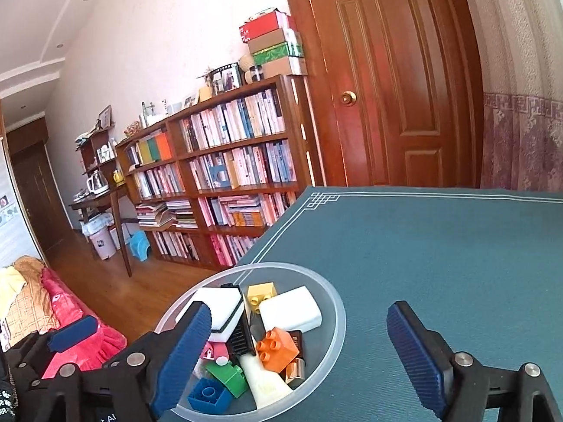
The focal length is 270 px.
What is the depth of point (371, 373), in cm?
21.7
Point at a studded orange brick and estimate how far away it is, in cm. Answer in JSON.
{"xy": [276, 349], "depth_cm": 22.3}
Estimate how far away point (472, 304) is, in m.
0.246
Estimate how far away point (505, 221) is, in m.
0.356
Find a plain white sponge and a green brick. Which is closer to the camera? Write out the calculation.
Plain white sponge: at (293, 310), depth ~ 27.4 cm
Green brick: at (230, 374), depth ~ 21.1 cm
Depths: 21.1 < 27.4
Closer to the camera: green brick
